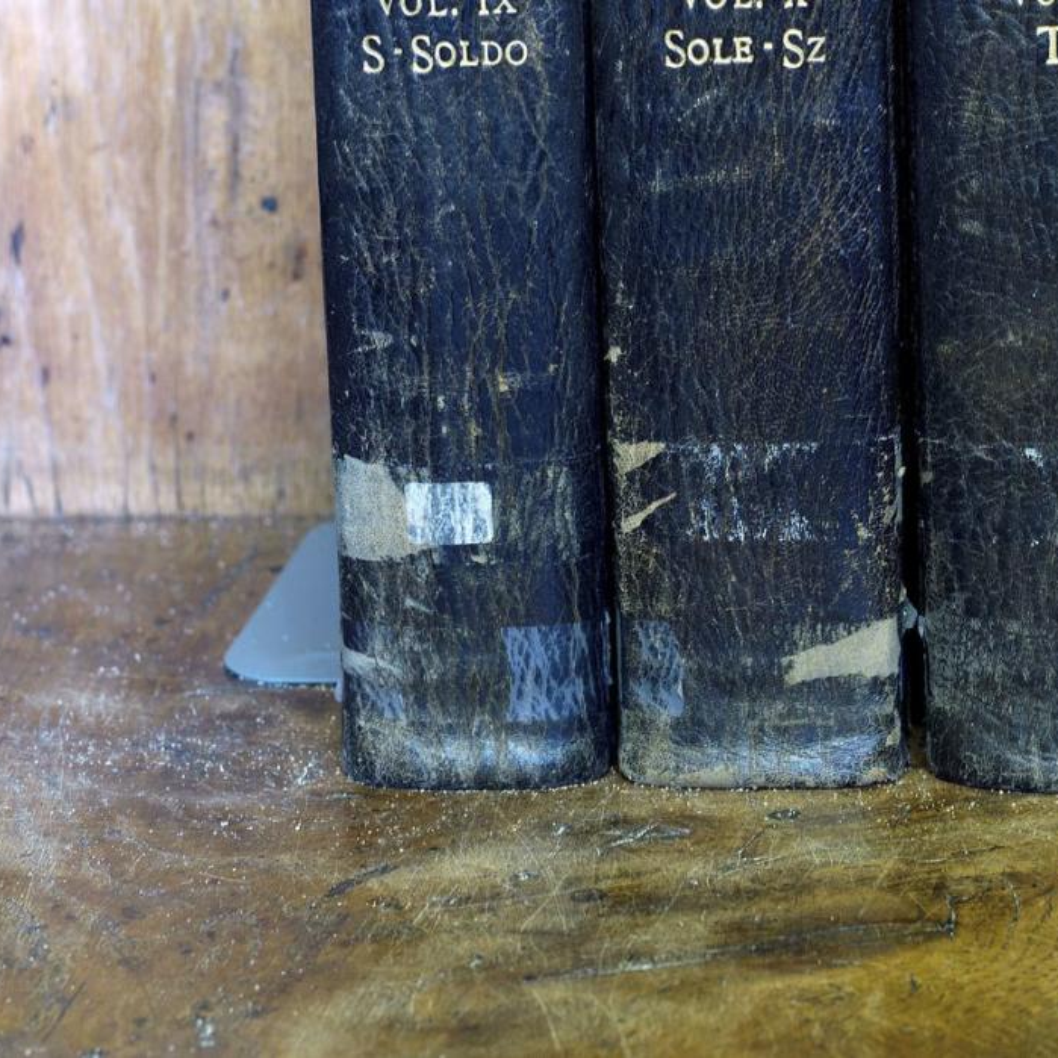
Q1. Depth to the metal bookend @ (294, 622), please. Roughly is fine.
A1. 78 cm

